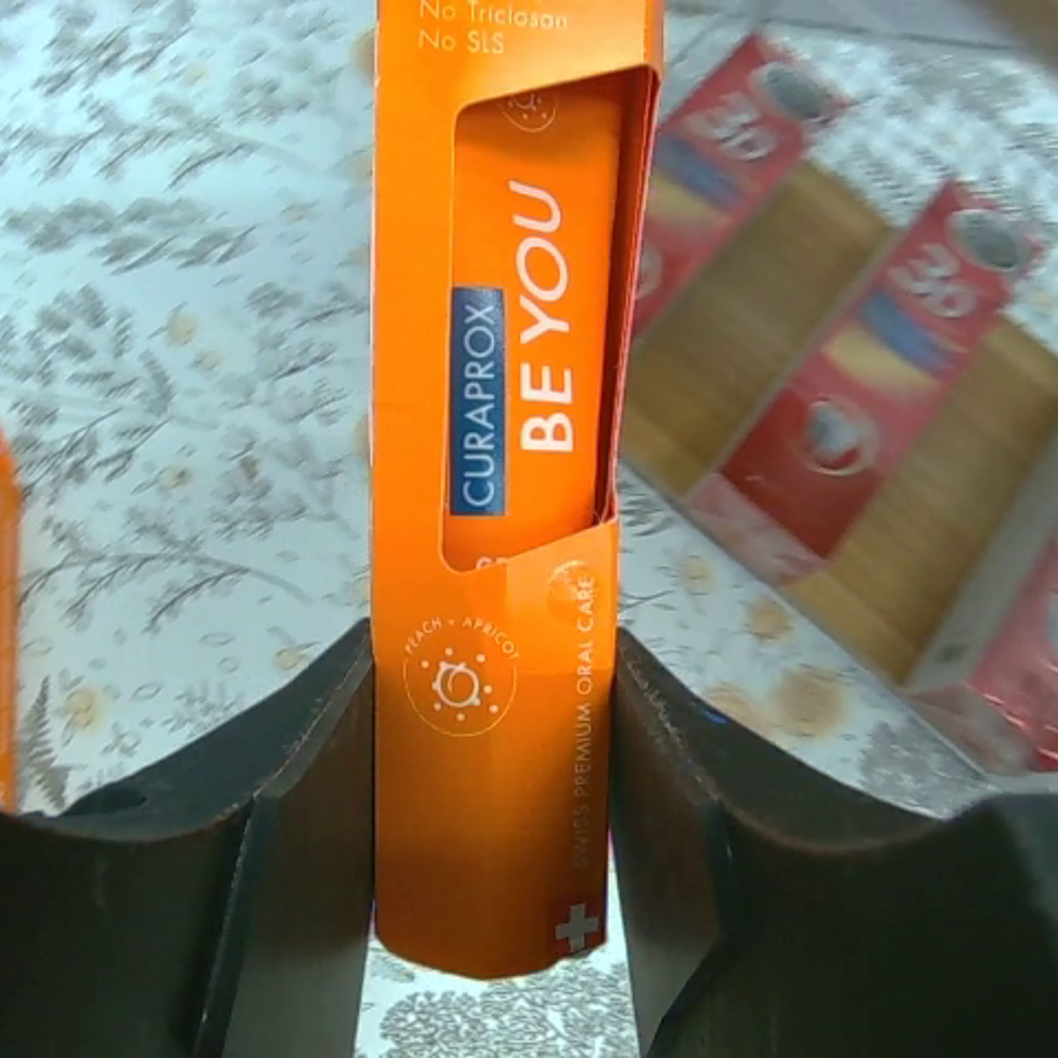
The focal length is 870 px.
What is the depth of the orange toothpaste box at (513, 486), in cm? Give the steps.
Actual size ≈ 3.5 cm
Opposite edges: (373, 482), (613, 490)
Size in pixels = √((613 − 373)² + (490 − 482)²) = 240 px
Depth = focal length × actual size ÷ size in pixels = 870 × 3.5 ÷ 240 = 12.7 cm
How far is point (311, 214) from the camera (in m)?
0.39
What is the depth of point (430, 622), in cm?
11.9
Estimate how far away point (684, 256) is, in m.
0.35
